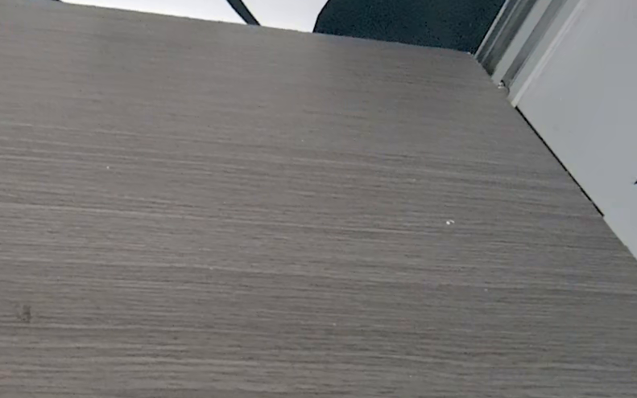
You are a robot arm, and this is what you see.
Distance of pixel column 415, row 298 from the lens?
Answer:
0.260 m
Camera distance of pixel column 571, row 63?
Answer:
0.502 m
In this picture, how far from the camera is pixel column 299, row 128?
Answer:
0.337 m
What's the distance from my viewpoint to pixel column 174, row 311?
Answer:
0.202 m
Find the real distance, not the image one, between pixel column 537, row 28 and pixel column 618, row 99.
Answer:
0.077 m
